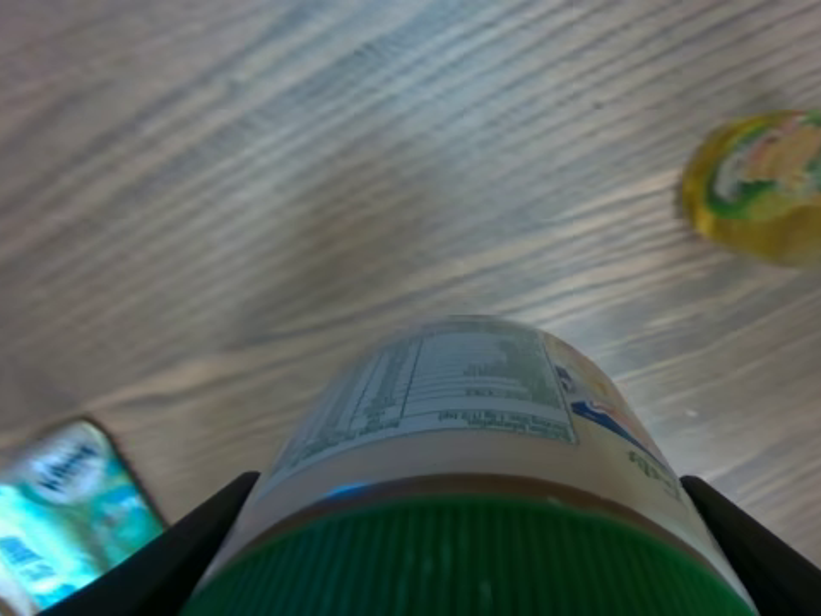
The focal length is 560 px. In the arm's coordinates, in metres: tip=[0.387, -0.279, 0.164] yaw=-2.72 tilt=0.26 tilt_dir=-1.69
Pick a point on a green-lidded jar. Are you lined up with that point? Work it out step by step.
Green-lidded jar: at (469, 493)
Spot straight below the gripper: (412, 299)
Error right in the image ≈ -0.003 m
Error up in the image ≈ 0.022 m (as if seen from straight overhead; perspective puts the point's pixel below the landing spot)
Image right, in the arm's axes = (cos(yaw), sin(yaw)) = (cos(-2.72), sin(-2.72)) = (-0.912, -0.409)
Image up, in the arm's axes = (-sin(yaw), cos(yaw)) = (0.409, -0.912)
Move = error right · image right + error up · image up = -0.003 · (-0.912, -0.409) + 0.022 · (0.409, -0.912) = (0.012, -0.019) m
Target = tip + move = (0.387, -0.279) + (0.012, -0.019) = (0.399, -0.298) m
Length of the move = √(0.012² + (-0.019)²) = 0.022 m
Lined up (within 0.02 m)? 0.022 ≥ 0.02, so no
